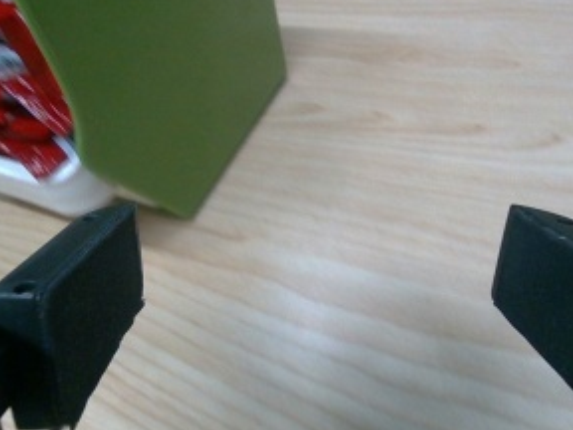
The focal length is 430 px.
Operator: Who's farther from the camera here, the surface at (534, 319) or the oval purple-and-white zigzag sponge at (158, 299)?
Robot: The camera can't see the oval purple-and-white zigzag sponge from here.
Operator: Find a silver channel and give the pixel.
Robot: I'd need a view that shows the silver channel, and this one doesn't.
Operator: Please tell me the depth of the green box at (162, 70) as seen from the camera.
Robot: About 16.2 centimetres.
